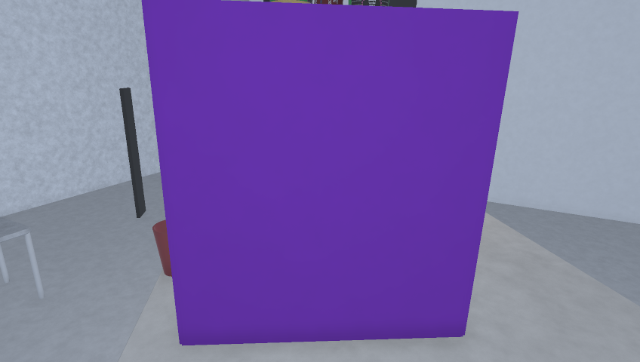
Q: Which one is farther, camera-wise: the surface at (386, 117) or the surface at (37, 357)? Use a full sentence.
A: When the surface at (386, 117) and the surface at (37, 357) are compared by camera distance, the farther is the surface at (37, 357).
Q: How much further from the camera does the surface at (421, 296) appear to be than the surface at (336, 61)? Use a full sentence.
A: The extra depth of the surface at (421, 296) over the surface at (336, 61) is 117 mm.
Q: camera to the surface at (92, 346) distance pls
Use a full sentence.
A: In this image, the depth of the surface at (92, 346) is roughly 1795 mm.
